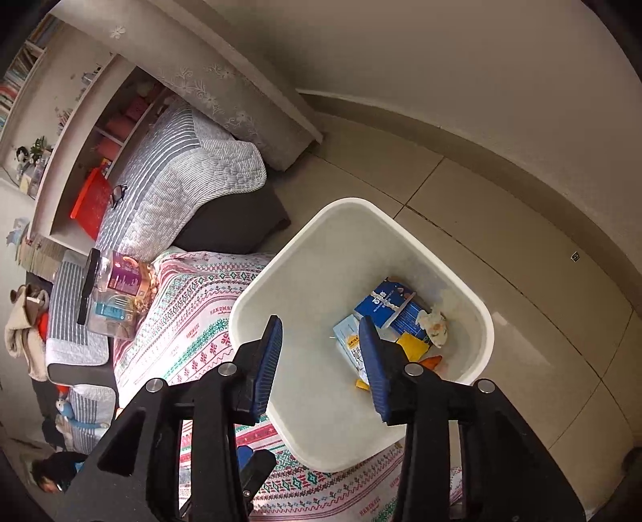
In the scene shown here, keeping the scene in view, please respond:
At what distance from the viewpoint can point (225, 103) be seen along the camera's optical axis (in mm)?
465

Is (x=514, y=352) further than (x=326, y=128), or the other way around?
(x=326, y=128)

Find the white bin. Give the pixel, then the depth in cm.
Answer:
[473, 296], 16.8 cm

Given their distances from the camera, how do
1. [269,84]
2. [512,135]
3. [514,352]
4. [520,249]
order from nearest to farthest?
[512,135] → [514,352] → [520,249] → [269,84]

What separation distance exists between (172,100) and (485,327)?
3.802 ft

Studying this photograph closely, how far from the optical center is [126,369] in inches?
17.28

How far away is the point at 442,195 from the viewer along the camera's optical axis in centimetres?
48.0

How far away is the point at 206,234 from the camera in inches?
20.35

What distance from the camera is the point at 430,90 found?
356 millimetres

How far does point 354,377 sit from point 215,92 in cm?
67.0

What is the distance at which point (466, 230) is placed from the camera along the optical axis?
434 mm

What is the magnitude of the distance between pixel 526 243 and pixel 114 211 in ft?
3.04

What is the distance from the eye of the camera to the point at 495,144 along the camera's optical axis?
34.0 cm

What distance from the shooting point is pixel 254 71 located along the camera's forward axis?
433 millimetres

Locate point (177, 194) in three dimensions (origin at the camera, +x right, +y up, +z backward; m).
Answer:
(-0.273, 0.128, -0.400)

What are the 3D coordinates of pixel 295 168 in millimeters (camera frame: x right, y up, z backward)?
(-82, 293, -733)

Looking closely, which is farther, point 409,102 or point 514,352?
point 409,102

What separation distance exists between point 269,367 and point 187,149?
1.454 ft
